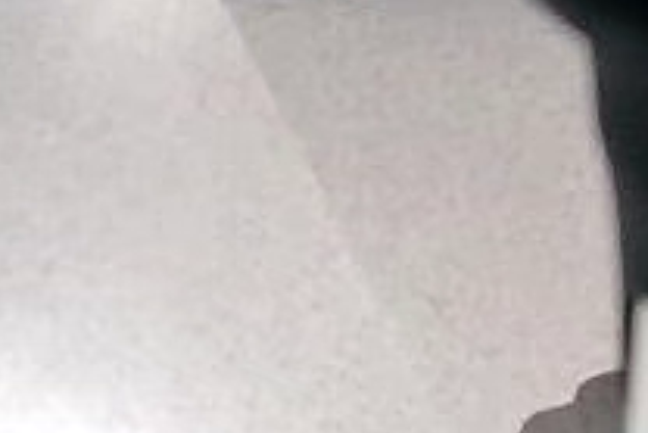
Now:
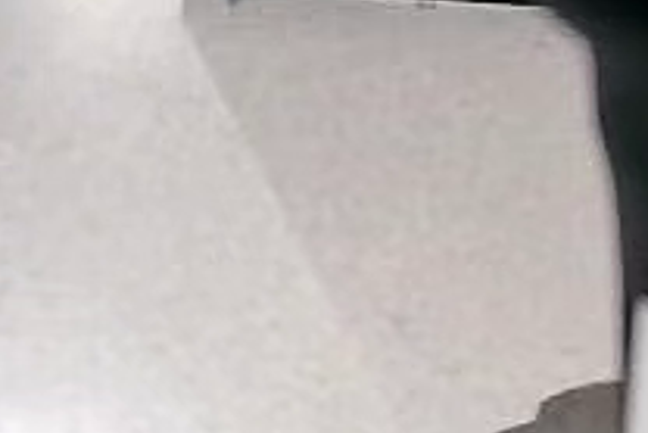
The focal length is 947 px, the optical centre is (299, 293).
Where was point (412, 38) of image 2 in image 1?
[453, 20]
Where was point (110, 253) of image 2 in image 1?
[152, 233]
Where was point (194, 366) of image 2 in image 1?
[235, 345]
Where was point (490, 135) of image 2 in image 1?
[530, 118]
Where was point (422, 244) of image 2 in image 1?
[460, 227]
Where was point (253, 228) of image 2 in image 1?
[293, 210]
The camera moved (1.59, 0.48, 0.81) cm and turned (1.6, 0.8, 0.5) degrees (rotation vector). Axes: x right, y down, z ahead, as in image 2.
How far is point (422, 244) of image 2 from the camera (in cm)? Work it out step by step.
Same point in image 1: (460, 227)
Lens distortion: small
With the camera's turn undone = (460, 227) rotated by (-1.6, -0.8, -0.5) degrees = (446, 252)
Shift in x = 446 − 422 = 24 px
Pixels from centre = 446 − 299 = 147 px
Depth = (focal length × move right − pixels from centre × move ahead) / shift = (947 × 1.59 − 147 × 0.81) / 24 = (1505.73 − 119.07) / 24 = 1386.66 / 24 = 57.8 cm
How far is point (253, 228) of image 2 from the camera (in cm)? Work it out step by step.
Same point in image 1: (293, 210)
Lens distortion: small
With the camera's turn undone = (293, 210) rotated by (-1.6, -0.8, -0.5) degrees = (279, 237)
Shift in x = 279 − 253 = 26 px
Pixels from centre = 279 − 299 = -20 px
Depth = (focal length × move right − pixels from centre × move ahead) / shift = (947 × 1.59 − (-20) × 0.81) / 26 = (1505.73 − (-16.2)) / 26 = 1521.93 / 26 = 58.5 cm
